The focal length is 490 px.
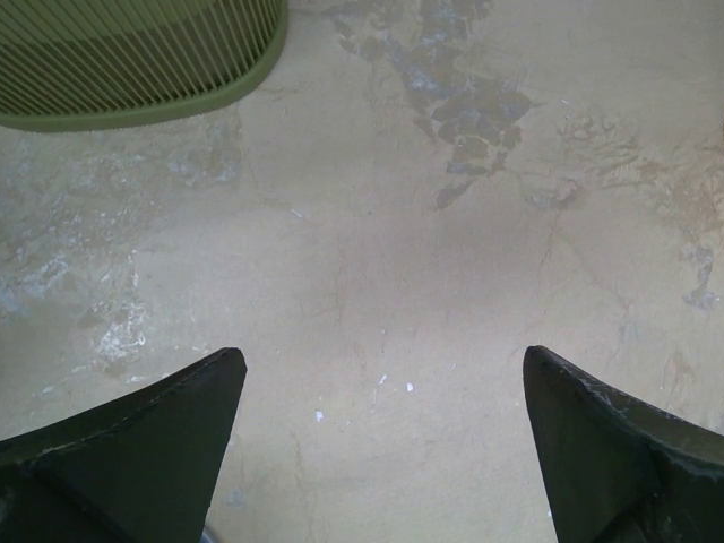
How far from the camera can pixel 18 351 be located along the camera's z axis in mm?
349

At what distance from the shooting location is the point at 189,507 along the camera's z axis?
0.364 feet

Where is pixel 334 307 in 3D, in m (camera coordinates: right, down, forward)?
(-0.020, 0.027, 0.370)

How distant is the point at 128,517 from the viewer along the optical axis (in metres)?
0.085

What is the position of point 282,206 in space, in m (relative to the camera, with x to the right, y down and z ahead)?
(-0.057, -0.048, 0.365)

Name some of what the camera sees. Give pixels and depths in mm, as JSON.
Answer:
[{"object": "floor", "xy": [381, 373], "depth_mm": 374}]

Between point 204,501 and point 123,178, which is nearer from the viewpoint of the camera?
point 204,501

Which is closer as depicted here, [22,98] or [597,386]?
[597,386]

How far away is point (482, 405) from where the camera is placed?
0.383 metres

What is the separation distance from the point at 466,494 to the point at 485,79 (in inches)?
13.07

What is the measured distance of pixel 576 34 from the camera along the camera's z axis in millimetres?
387

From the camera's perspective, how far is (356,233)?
371 millimetres

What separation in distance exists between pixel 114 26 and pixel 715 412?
52.5 centimetres

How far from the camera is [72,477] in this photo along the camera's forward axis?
71mm

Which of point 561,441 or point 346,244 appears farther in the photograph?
point 346,244

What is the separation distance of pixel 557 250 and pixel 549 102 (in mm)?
121

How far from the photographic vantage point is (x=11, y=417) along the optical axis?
0.349 meters

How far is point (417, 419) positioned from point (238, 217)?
0.204 m
